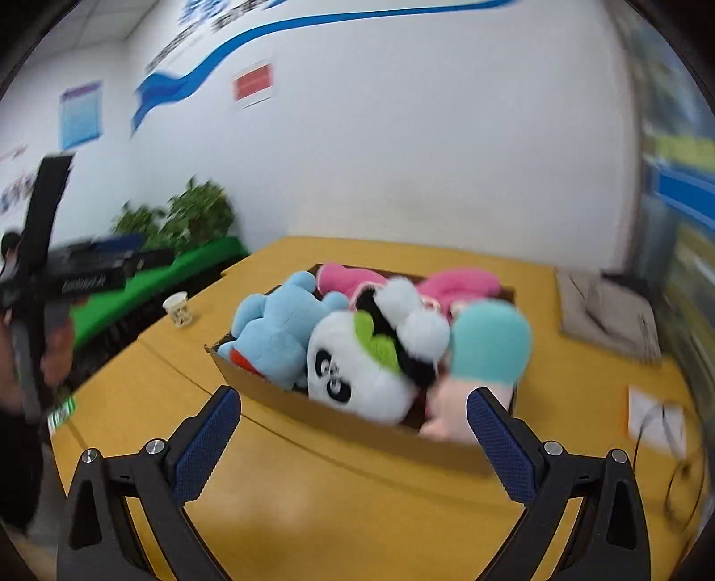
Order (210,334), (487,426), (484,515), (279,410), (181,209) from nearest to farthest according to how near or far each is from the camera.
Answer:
(487,426) → (484,515) → (279,410) → (210,334) → (181,209)

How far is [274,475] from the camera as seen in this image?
300mm

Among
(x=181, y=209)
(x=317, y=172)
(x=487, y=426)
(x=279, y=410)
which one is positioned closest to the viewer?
(x=487, y=426)

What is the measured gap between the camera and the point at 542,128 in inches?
20.44

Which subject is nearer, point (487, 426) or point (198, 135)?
point (487, 426)

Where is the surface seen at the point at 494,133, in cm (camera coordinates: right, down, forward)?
(39.7, -50.4, 59.8)

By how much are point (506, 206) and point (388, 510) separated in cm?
81.1

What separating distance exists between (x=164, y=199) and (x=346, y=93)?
1.38 metres

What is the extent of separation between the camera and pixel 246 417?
1.261ft

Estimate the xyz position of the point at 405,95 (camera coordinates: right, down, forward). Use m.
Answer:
(0.149, -0.645, 0.638)

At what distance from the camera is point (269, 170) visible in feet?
3.19

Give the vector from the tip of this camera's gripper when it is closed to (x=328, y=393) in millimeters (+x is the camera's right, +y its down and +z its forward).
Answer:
(-32, 60, 184)

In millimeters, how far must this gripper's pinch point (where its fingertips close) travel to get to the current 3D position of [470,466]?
239

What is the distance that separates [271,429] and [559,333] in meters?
0.58

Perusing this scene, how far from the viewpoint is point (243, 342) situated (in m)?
0.39

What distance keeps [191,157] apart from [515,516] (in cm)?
171.2

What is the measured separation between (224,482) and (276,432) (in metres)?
0.11

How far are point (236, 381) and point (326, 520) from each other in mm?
241

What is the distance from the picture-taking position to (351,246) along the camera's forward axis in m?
0.96

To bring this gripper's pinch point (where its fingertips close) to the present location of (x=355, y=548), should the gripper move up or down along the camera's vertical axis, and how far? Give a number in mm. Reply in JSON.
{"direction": "down", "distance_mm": 217}

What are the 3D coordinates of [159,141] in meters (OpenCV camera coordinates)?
(-1.191, -1.032, 1.135)

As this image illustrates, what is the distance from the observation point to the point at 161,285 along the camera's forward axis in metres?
1.01

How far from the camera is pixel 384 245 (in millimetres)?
942

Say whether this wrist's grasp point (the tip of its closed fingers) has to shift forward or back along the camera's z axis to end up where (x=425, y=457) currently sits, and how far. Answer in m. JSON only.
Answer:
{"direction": "forward", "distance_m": 0.160}

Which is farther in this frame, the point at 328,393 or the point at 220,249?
the point at 220,249

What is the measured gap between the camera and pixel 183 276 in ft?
3.67

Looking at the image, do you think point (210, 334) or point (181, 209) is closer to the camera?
point (210, 334)
